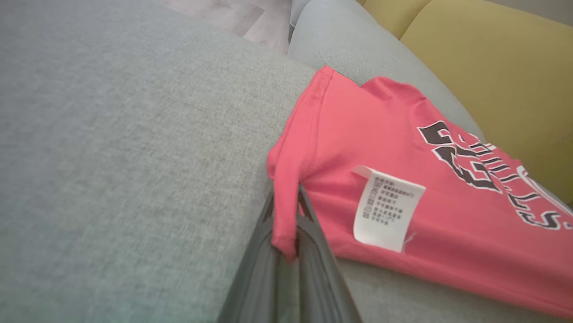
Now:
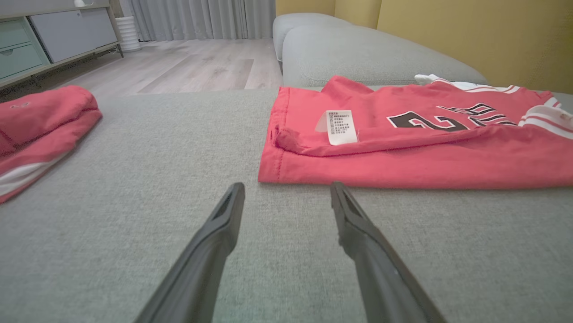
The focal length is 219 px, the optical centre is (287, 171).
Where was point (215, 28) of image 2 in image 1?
out of view
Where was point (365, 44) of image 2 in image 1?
[391, 52]
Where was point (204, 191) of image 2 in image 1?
[89, 234]
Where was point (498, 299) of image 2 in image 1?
out of view
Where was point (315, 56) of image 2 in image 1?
[338, 39]
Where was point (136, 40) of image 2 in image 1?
out of view
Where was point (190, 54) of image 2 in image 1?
out of view
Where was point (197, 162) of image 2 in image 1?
[108, 148]
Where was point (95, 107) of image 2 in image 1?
out of view
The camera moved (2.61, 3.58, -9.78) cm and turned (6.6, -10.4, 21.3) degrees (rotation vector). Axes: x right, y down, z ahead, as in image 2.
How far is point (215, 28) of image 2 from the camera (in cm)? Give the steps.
In image 1: out of view, so can't triangulate
Depth ≈ 310.2 cm
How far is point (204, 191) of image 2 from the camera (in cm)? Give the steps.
In image 1: (89, 234)
Lens distortion: too large to triangulate
Depth ≈ 17.7 cm
